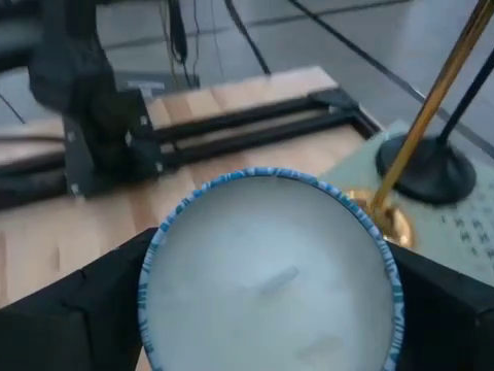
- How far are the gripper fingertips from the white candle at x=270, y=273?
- 0.026m
